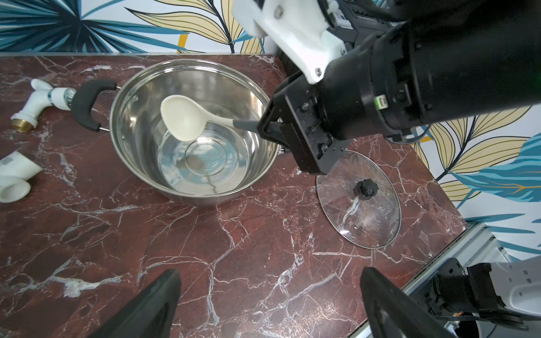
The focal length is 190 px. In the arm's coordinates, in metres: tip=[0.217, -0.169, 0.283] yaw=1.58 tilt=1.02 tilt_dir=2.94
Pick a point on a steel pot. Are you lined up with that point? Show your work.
Steel pot: pixel (201, 171)
Going straight down, the gripper lands at: (218, 281)
Error right in the picture ≈ -0.058 m
Error up in the picture ≈ 0.185 m
Picture right, in the arm's axes = (cos(yaw), sin(yaw)) = (cos(1.58), sin(1.58)) = (-0.009, 1.000)
Picture up, in the arm's axes = (-sin(yaw), cos(yaw)) = (-1.000, -0.009)
Move = error right × picture right + error up × picture up = -0.058 × (-0.009, 1.000) + 0.185 × (-1.000, -0.009) = (-0.184, -0.060) m
Goal = tip + move = (0.217, -0.169) + (-0.184, -0.060) = (0.033, -0.229) m
Length of the move = √((-0.184)² + (-0.060)²) = 0.194 m
Lined up (within 0.02 m)? 0.194 ≥ 0.02, so no
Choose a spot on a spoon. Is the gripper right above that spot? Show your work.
Spoon: pixel (184, 116)
Going straight down, the gripper lands at: (218, 281)
Error right in the picture ≈ -0.098 m
Error up in the picture ≈ 0.239 m
Picture right, in the arm's axes = (cos(yaw), sin(yaw)) = (cos(1.58), sin(1.58)) = (-0.009, 1.000)
Picture up, in the arm's axes = (-sin(yaw), cos(yaw)) = (-1.000, -0.009)
Move = error right × picture right + error up × picture up = -0.098 × (-0.009, 1.000) + 0.239 × (-1.000, -0.009) = (-0.238, -0.100) m
Goal = tip + move = (0.217, -0.169) + (-0.238, -0.100) = (-0.021, -0.269) m
Length of the move = √((-0.238)² + (-0.100)²) = 0.258 m
Lined up (within 0.02 m)? 0.258 ≥ 0.02, so no
